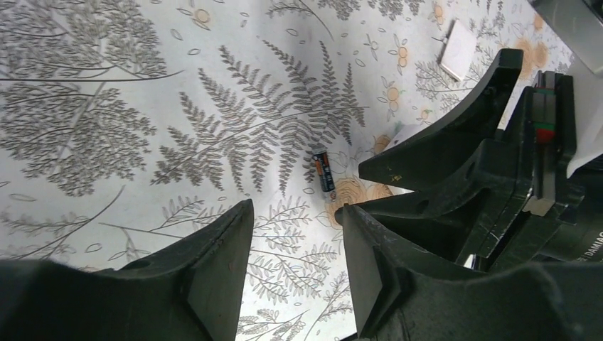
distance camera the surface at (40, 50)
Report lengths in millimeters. roughly 142 mm
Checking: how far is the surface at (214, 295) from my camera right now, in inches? roughly 3.2 in
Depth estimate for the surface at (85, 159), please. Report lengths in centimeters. roughly 15.4 cm
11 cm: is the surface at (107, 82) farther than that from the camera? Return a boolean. true
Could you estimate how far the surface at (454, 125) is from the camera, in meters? roughly 0.171 m
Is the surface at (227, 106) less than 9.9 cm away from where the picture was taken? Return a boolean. false
